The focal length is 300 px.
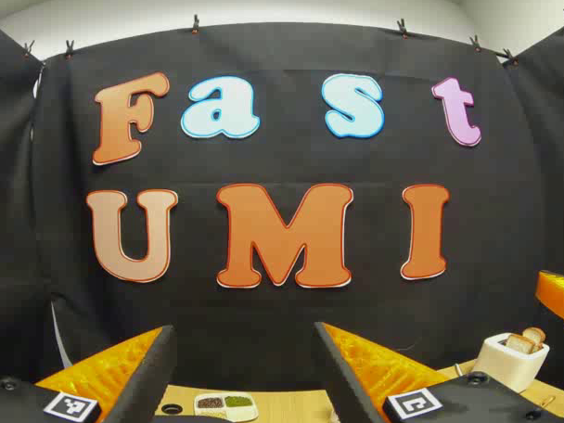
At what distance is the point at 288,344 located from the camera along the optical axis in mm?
766

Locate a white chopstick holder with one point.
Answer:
(509, 364)

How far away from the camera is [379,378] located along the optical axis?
8.5 cm

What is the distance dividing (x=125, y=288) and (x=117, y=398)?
0.896 m

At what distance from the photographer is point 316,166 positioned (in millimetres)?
782

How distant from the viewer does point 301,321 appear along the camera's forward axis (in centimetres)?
76.5

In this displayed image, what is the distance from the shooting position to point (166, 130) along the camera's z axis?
32.54 inches

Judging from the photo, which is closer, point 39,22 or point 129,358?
point 129,358

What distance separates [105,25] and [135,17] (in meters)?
0.155

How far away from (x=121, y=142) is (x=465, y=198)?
1.081m

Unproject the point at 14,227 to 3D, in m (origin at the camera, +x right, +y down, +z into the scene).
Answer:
(-0.875, 0.076, 0.684)

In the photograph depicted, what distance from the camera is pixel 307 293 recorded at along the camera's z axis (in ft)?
2.515

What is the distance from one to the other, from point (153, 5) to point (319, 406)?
1.815m

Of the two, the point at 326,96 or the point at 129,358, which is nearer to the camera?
the point at 129,358

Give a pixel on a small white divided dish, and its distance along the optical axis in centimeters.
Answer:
[225, 406], 62.0 centimeters

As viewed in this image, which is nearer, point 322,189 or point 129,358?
point 129,358

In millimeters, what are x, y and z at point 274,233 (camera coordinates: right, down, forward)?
(-20, 65, 776)

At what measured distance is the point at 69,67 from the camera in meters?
0.857

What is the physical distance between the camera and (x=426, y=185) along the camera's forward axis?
0.740 metres
